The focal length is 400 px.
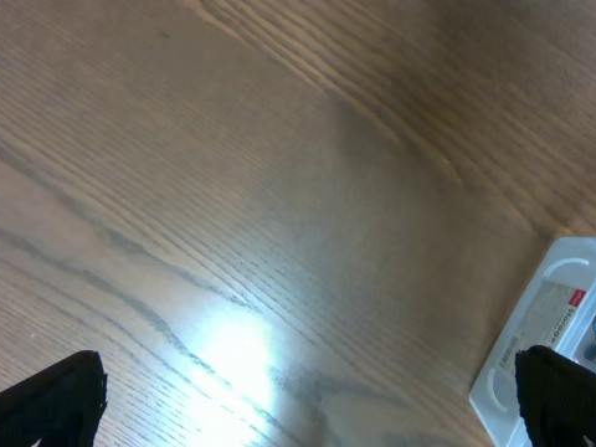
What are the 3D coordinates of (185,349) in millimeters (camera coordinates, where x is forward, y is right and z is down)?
(349, -95, 107)

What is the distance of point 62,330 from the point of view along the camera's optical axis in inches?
13.94

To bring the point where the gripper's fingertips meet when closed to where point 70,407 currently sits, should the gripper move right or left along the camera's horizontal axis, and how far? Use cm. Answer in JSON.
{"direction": "left", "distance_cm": 5.2}

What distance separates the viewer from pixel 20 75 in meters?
0.351

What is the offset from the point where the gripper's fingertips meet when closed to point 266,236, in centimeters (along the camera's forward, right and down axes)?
(24.8, -3.1, -2.3)

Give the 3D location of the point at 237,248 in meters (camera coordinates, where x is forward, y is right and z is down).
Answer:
(0.344, -0.050, 0.022)

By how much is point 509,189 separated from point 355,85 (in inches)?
6.21

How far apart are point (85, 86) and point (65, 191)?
9.0 centimetres

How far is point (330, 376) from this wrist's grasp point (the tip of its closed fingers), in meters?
0.267

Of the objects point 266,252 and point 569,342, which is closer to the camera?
point 569,342

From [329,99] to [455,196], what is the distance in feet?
0.439

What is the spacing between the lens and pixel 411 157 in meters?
0.335

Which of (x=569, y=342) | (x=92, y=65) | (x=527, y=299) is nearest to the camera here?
(x=569, y=342)

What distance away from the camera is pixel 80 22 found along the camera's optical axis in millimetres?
348

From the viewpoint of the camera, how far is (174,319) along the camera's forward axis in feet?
1.144

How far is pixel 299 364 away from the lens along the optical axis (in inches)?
13.53

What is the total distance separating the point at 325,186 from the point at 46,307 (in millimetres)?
259

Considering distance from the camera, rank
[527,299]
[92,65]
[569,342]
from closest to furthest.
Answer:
[569,342], [527,299], [92,65]

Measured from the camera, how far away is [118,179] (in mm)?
349

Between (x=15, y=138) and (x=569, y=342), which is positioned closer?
(x=569, y=342)

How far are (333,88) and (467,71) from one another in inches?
4.51

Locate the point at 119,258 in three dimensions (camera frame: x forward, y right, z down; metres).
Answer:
(0.350, -0.150, 0.030)

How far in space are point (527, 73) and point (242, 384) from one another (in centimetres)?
35.8

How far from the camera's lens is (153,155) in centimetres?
34.7

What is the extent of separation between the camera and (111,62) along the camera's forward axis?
1.138ft

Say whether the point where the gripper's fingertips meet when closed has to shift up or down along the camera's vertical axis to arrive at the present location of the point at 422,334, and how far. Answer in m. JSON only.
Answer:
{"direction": "down", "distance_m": 0.061}

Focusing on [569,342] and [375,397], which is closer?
[569,342]
